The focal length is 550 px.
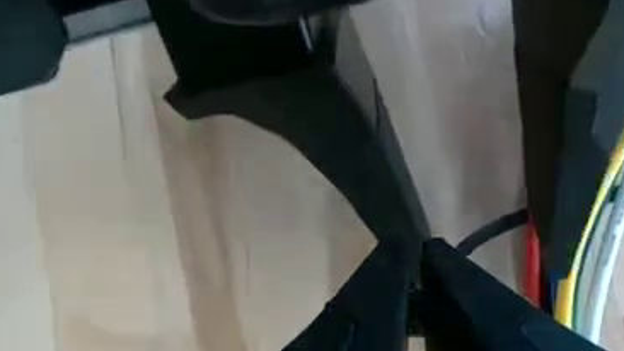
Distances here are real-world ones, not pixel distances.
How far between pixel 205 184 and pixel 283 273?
38 millimetres

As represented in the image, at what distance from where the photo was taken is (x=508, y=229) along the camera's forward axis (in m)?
0.172

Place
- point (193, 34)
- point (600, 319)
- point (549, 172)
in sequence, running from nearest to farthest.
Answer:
1. point (193, 34)
2. point (549, 172)
3. point (600, 319)

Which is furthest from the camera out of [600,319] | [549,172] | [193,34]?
[600,319]

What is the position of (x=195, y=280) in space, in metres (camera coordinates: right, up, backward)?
(-0.037, -0.034, -0.182)

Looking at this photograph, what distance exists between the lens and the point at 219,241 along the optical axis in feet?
0.597

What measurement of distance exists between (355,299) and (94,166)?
137 millimetres

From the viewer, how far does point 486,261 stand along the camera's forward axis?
0.172 metres

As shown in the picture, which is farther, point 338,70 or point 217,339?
point 217,339

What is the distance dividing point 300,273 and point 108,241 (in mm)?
63

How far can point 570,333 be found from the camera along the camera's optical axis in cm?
6.6

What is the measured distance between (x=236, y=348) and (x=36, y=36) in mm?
120

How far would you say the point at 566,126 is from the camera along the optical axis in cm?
10.4

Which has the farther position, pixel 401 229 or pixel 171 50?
pixel 401 229

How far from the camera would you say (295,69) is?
9.0 cm

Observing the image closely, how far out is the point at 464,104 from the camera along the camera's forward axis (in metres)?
0.175

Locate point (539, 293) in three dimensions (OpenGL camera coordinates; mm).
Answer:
(72, -37, -169)

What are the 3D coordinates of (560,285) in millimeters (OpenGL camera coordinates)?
(74, -33, -160)

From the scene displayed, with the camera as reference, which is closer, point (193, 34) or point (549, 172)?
point (193, 34)

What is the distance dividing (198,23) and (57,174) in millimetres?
121

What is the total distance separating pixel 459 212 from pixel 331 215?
0.134 ft

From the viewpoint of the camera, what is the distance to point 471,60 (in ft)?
0.574

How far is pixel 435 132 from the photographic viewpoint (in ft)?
0.576
